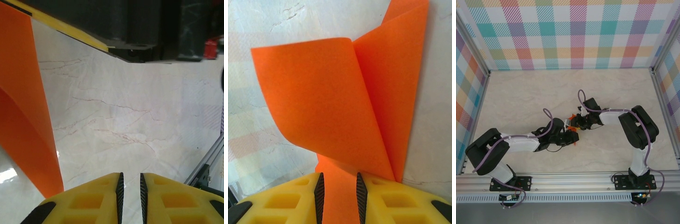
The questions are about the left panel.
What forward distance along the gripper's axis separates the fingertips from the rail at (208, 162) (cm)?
29.6 centimeters or so.
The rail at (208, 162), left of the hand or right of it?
Confirmed: right.
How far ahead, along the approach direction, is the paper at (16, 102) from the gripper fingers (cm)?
About 2.3 centimeters, forward only.
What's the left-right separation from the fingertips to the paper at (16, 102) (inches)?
Around 2.5 inches left.
